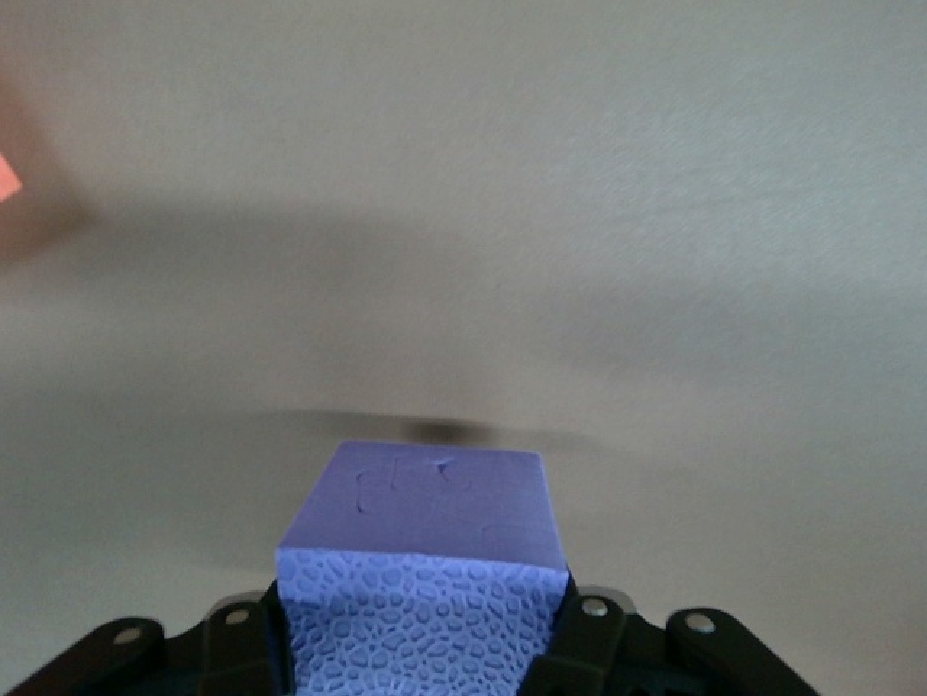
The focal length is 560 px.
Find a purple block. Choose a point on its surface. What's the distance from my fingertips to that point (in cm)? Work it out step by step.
Where the fingertips would meet: pixel (430, 554), depth ≈ 16.4 cm
Purple block: pixel (423, 576), depth ≈ 11.5 cm
Forward = object depth − fingertip depth = 11.5 − 16.4 = -4.9 cm
Right of the fingertips ≈ 0.2 cm
Down from the fingertips ≈ -1.3 cm
Distance = √(forward² + right² + down²) = √((-4.9)² + 0.2² + (-1.3)²) = 5.1 cm
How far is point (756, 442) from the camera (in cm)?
21.0
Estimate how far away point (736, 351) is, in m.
0.202
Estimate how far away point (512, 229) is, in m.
0.192
